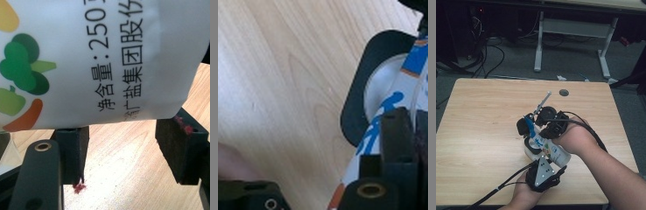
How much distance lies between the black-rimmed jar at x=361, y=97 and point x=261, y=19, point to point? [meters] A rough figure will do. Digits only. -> 0.14
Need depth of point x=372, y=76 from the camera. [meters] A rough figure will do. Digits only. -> 0.20
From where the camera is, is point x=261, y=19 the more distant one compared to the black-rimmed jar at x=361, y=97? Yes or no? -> yes
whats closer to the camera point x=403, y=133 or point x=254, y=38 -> point x=403, y=133
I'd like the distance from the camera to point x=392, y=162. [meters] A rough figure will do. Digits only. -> 0.08
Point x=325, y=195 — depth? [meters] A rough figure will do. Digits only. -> 0.27
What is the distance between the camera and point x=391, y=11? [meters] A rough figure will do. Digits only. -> 0.28
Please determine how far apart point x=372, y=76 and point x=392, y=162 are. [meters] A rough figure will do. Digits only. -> 0.12
